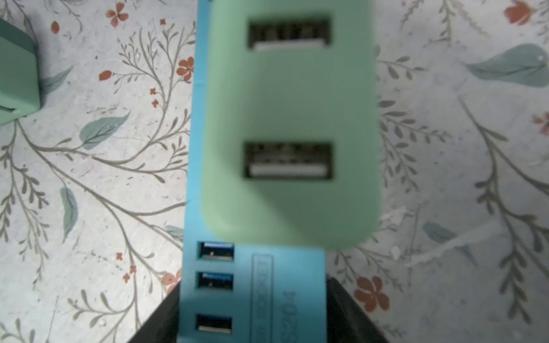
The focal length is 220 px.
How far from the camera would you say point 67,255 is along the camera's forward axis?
0.11 m

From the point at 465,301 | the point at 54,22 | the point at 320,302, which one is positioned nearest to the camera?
the point at 320,302

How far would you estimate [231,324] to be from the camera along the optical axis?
0.07m

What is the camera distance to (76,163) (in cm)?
11.4

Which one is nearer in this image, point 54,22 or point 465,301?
point 465,301

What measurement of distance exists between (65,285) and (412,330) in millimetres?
165

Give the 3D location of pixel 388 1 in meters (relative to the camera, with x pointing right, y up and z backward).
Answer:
(0.057, 0.080, -0.111)

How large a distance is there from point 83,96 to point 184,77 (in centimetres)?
6.2

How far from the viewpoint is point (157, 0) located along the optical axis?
0.12 m

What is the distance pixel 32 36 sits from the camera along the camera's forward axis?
124mm

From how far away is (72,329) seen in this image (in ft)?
0.35

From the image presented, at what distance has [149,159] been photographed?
111mm

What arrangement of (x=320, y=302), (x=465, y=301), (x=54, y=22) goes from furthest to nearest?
(x=54, y=22) > (x=465, y=301) > (x=320, y=302)

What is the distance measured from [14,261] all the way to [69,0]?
0.483ft

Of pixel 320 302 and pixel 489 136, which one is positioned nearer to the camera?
pixel 320 302

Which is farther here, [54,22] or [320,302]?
[54,22]

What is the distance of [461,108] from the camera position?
4.12 inches

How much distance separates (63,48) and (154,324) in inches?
6.13

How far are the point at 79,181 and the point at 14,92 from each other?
55mm

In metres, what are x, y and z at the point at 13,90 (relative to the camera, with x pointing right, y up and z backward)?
(-0.137, 0.040, -0.104)

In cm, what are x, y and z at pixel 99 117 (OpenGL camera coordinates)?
(-9.8, 2.8, -11.5)

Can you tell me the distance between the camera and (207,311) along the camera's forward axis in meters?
0.07

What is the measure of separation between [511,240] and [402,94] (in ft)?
0.23
